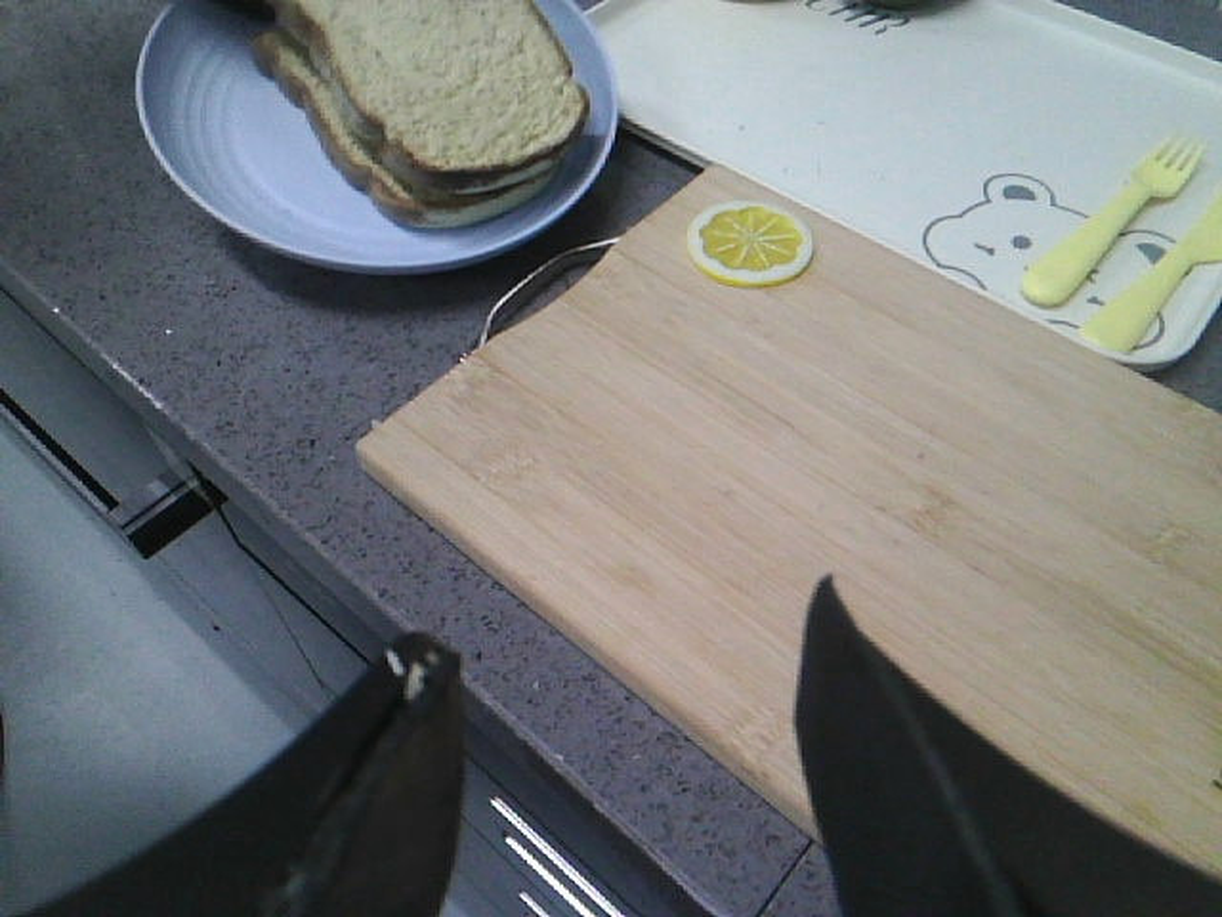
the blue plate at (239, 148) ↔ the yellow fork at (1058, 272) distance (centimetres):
41
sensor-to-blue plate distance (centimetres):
50
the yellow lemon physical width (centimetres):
6
